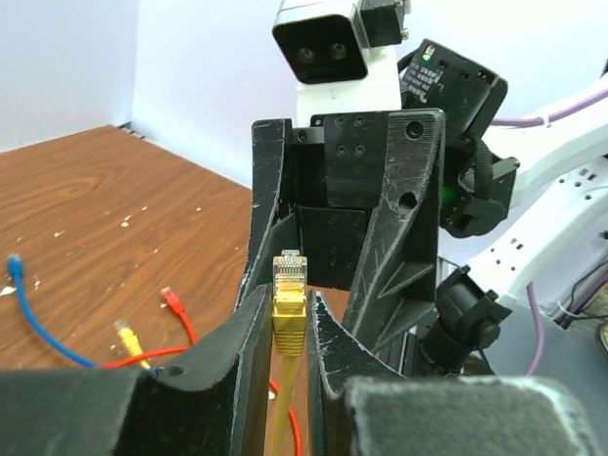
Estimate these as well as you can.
Q: What is the depth value of the spot at (x=221, y=448)? Use mm.
A: Maybe 58 millimeters.
Q: What's the z-distance of the spot at (x=350, y=40) from the camera? Use mm.
A: Looks like 179 millimeters.
Q: does the spot at (x=126, y=132) sit closer to the lens than the spot at (x=562, y=22) does
Return a boolean.
A: false
Q: Depth-wise, which is further back, the spot at (x=482, y=207) or the spot at (x=86, y=172)?
A: The spot at (x=86, y=172) lies farther out.
Q: the depth at the spot at (x=518, y=30)? Use mm.
A: I'd say 585 millimeters.
Q: Find the distance between the spot at (x=86, y=172) and the spot at (x=221, y=448). Use mm.
A: Close to 734 millimeters.
Q: Measure the straight-line distance from the spot at (x=350, y=40) to the spot at (x=126, y=132). Use mm.
A: Estimated: 796 millimeters.
